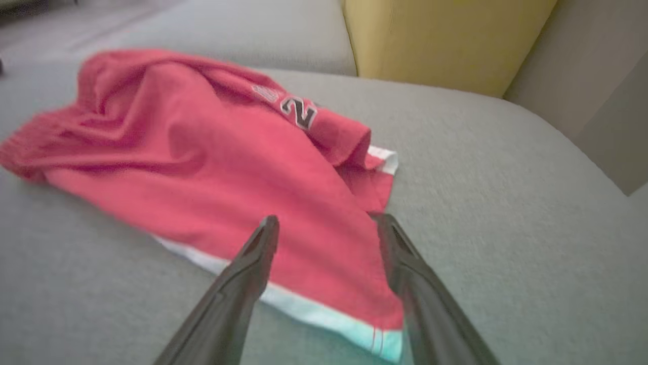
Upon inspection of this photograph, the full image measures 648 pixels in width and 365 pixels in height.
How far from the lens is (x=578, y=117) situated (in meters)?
0.396

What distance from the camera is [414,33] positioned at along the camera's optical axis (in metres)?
0.446

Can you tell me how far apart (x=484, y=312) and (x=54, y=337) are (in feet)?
0.838

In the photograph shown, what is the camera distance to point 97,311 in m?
0.139

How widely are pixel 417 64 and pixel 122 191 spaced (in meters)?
0.519

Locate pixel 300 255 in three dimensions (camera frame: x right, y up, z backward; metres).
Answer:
(-0.015, -0.033, -0.156)

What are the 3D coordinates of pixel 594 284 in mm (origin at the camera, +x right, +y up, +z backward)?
(205, -62, -179)

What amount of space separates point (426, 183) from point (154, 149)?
0.743ft

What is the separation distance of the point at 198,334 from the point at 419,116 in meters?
0.317

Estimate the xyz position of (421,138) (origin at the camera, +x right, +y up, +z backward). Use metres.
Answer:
(0.107, 0.071, -0.271)

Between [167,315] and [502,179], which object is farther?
[502,179]

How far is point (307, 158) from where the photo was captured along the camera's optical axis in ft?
0.559

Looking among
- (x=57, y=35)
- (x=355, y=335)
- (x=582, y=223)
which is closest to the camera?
(x=355, y=335)

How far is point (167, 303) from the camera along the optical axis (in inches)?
5.69

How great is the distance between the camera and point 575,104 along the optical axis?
0.401m

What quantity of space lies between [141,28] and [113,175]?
59.0 centimetres

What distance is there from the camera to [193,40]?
20.71 inches

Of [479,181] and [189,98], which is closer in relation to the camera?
[189,98]

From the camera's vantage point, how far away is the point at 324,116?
7.17 inches

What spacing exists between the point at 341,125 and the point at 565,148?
12.78 inches

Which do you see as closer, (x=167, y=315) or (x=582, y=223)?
(x=167, y=315)

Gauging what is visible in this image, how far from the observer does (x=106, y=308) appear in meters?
0.140

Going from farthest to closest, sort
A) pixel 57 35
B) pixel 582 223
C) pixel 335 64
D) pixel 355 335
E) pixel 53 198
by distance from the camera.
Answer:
pixel 57 35
pixel 335 64
pixel 582 223
pixel 53 198
pixel 355 335
